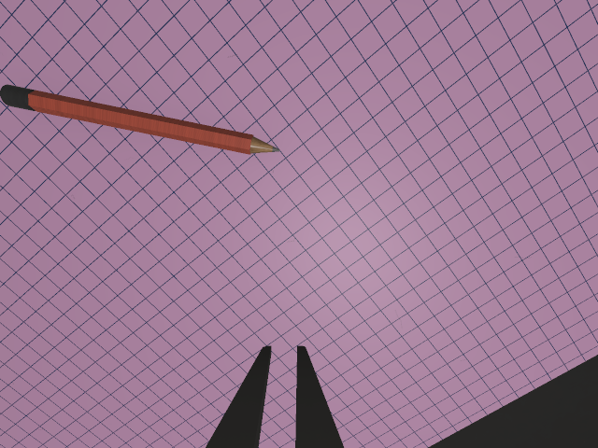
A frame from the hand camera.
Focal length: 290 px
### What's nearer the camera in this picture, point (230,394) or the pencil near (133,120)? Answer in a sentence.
The pencil near (133,120) is nearer the lens.

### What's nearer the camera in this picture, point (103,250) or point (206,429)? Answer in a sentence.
Point (103,250) is nearer the lens.

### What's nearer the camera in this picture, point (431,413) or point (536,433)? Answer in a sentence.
Point (431,413) is nearer the lens.

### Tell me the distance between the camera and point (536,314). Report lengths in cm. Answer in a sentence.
That's 17.3 centimeters.

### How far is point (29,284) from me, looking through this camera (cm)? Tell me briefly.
Somewhere near 16.7 centimeters.

